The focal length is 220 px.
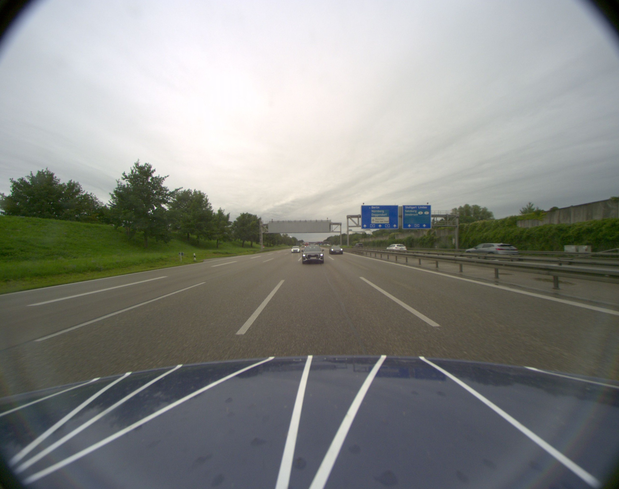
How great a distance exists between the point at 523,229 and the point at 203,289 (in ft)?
148

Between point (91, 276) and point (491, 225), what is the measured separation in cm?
5921

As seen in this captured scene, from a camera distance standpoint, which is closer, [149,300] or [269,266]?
[149,300]

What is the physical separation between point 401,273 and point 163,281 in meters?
12.5

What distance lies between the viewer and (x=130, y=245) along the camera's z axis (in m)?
31.7

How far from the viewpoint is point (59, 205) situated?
3518 centimetres

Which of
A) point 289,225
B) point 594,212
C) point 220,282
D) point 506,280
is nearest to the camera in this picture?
point 506,280

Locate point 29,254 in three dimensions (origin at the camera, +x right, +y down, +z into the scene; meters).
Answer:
(-22.96, 0.65, 17.76)

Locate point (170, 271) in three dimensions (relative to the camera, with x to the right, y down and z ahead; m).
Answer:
(-10.57, 1.85, 16.35)

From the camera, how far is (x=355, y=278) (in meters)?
10.3

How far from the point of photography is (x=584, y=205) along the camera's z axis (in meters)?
25.2

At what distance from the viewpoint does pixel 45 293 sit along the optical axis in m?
9.26

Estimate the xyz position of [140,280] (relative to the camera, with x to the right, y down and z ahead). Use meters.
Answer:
(-9.42, 1.87, 12.05)

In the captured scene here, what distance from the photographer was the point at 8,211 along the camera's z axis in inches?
1237

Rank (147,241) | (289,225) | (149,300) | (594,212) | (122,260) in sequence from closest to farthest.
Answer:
(149,300) → (122,260) → (594,212) → (147,241) → (289,225)

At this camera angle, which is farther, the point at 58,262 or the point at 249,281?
the point at 58,262

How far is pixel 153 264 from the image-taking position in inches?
862

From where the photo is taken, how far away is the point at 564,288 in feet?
22.5

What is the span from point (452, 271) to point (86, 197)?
186 ft

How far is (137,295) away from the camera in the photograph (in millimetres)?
8131

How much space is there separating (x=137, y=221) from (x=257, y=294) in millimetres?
31601

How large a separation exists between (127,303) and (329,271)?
374 inches

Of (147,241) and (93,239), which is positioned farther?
(147,241)
